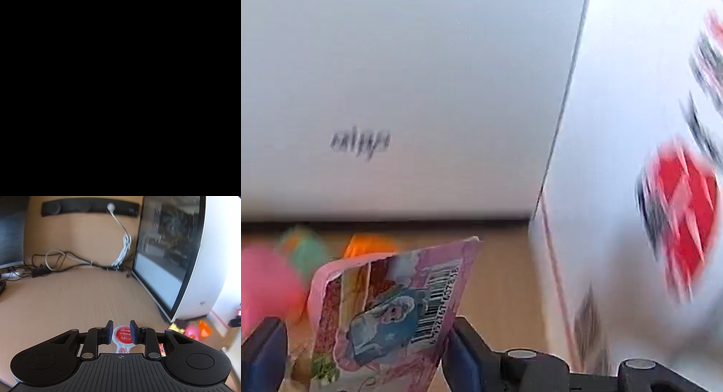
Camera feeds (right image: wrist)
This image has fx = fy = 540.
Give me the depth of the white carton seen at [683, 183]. 16.7 cm.
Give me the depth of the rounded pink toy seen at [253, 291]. 27.0 cm.
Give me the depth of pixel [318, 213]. 31.7 cm.
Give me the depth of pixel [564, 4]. 24.0 cm.
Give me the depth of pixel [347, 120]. 27.4 cm.
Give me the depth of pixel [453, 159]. 30.4 cm.
